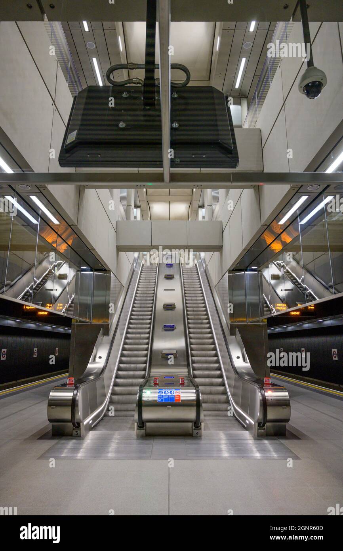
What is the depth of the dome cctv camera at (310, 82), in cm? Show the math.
Endpoints: (321, 70), (304, 96)
Actual span ≈ 29.3 cm
Span in the image = √((321 − 304)² + (96 − 70)²) = 31 px
Focal length ≈ 330 px
Distance from the camera = focal length × actual span ÷ span in the image = 330 × 29.3 ÷ 31 = 311.9 cm
